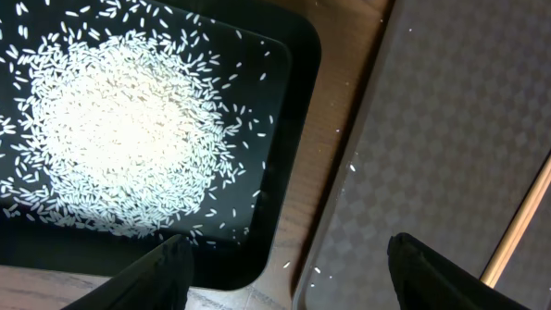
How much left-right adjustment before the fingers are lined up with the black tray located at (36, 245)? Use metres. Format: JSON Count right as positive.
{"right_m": -0.164}
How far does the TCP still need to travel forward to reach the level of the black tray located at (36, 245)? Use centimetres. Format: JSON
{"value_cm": 7.4}
